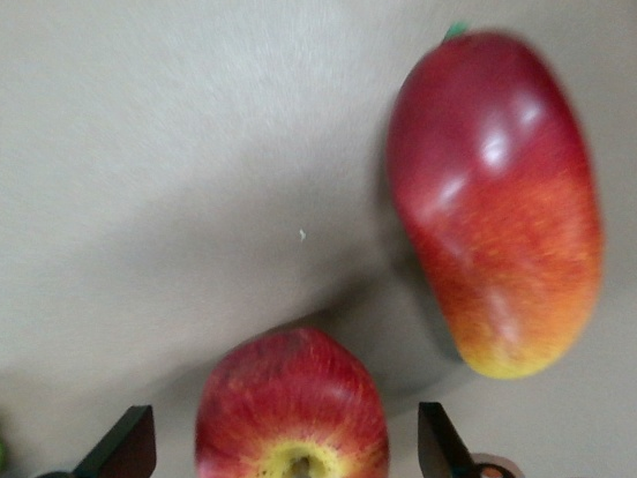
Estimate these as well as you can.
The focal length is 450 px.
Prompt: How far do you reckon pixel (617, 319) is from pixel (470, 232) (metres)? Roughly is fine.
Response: 0.12 m

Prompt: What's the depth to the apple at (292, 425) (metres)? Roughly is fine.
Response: 0.14 m

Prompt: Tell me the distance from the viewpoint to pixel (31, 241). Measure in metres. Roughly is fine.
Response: 0.17 m

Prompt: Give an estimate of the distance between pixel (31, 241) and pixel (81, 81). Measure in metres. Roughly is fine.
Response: 0.06 m

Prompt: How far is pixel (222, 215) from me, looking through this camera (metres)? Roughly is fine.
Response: 0.18 m

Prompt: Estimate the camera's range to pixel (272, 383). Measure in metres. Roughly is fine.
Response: 0.14 m

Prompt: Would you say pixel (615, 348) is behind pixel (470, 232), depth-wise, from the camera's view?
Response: yes

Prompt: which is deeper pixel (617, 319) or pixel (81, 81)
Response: pixel (617, 319)

